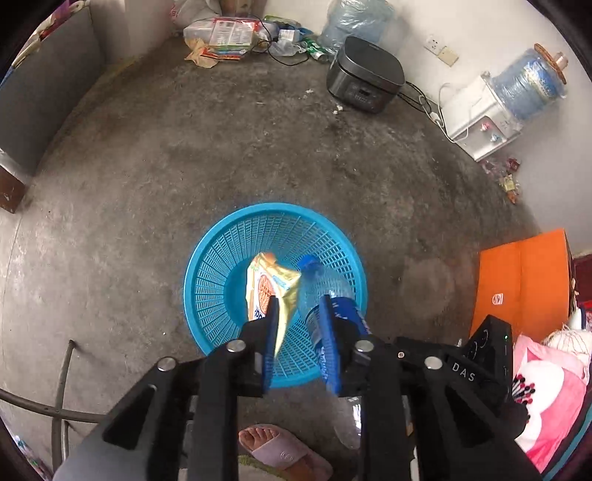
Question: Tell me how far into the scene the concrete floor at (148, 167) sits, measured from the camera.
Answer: Close to 47.0 centimetres.

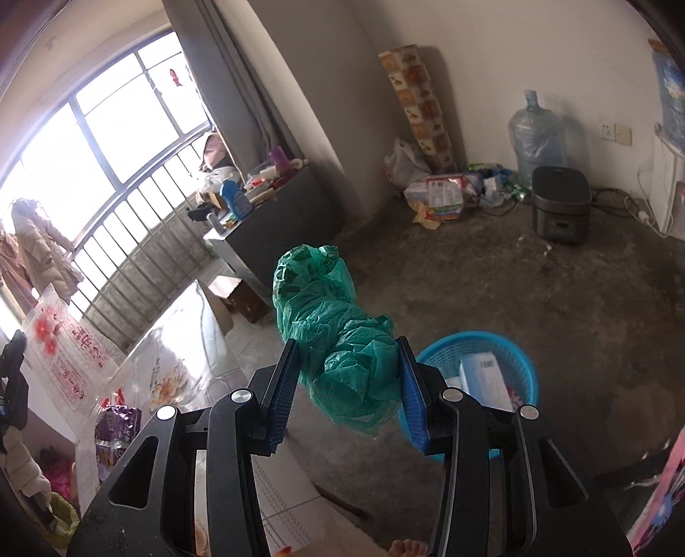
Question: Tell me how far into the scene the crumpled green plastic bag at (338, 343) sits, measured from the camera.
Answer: Close to 10.9 centimetres.

